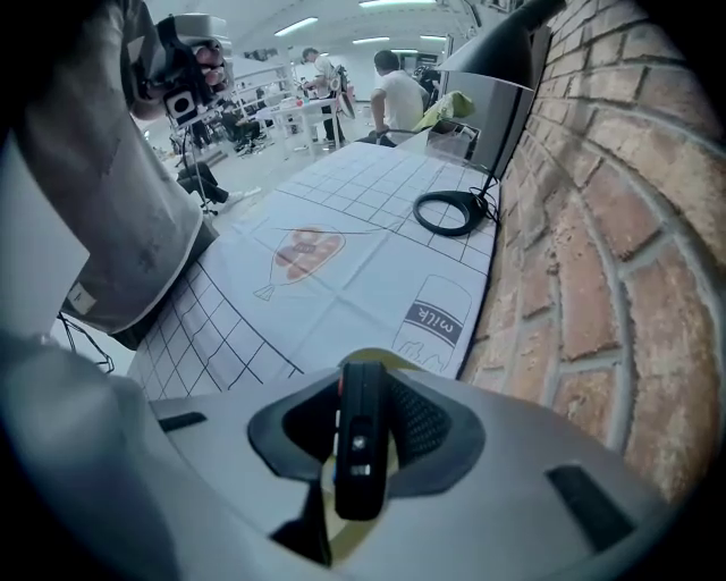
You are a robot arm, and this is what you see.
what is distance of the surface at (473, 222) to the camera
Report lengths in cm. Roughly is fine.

It's roughly 34 centimetres from the lens.

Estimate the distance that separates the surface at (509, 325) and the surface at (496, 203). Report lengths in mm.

Around 395 millimetres.

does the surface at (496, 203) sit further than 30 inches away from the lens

no

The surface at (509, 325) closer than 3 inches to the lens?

no

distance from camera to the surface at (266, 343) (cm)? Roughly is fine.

About 24 centimetres from the camera.

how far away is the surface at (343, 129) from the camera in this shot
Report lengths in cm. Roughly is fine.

That's 235 centimetres.

